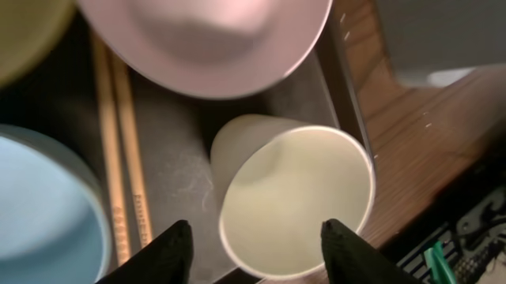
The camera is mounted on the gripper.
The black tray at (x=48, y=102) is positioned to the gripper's left.
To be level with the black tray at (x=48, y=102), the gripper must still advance 7 centimetres.
